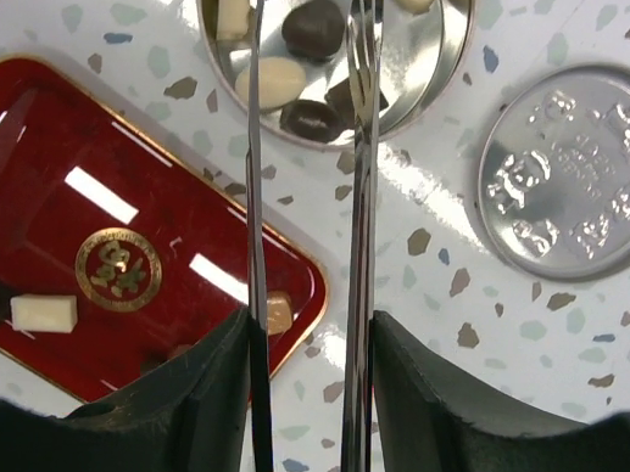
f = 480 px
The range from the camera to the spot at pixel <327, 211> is 0.31 metres.
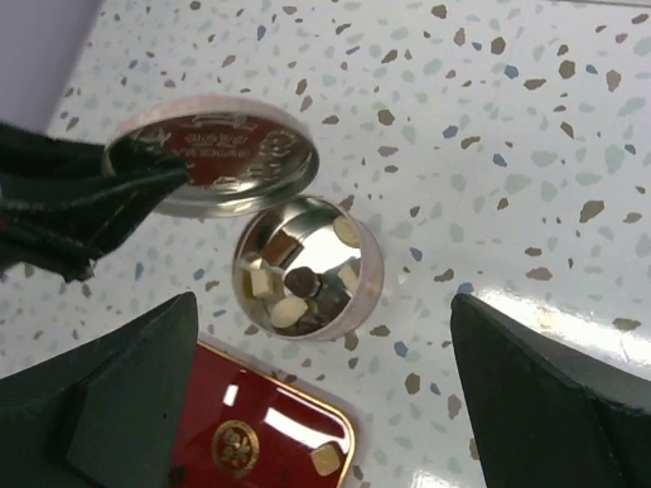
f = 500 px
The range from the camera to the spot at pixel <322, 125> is 0.55 metres.
